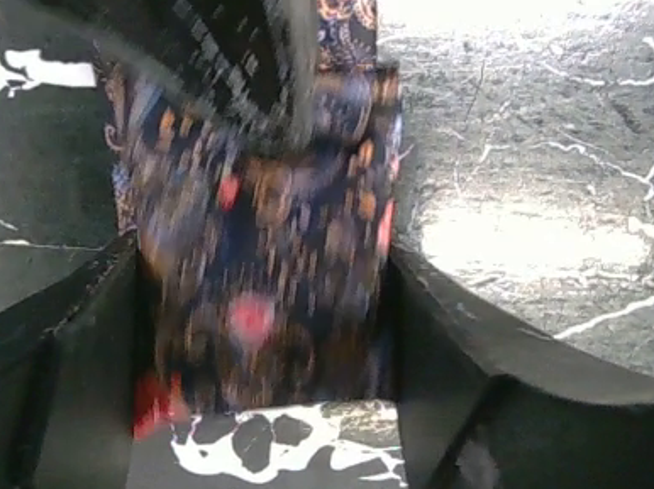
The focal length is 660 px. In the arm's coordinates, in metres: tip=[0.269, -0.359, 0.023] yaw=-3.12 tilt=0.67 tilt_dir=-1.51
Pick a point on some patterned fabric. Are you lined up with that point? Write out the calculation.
Patterned fabric: pixel (263, 249)
Where the gripper would land if lowered vertically: (270, 252)
Gap right in the image ≈ 0.000 m
Gap up in the image ≈ 0.009 m
Image right, in the arm's axes = (cos(yaw), sin(yaw)) = (cos(-3.12), sin(-3.12)) = (-1.000, -0.022)
Image up, in the arm's axes = (-sin(yaw), cos(yaw)) = (0.022, -1.000)
Move = gap right × image right + gap up × image up = 0.000 × (-1.000, -0.022) + 0.009 × (0.022, -1.000) = (0.000, -0.009) m
Goal = tip + move = (0.269, -0.359) + (0.000, -0.009) = (0.269, -0.368) m
Length of the move = √(0.000² + (-0.009)²) = 0.009 m
Lined up (within 0.02 m)? 0.009 < 0.02, so yes
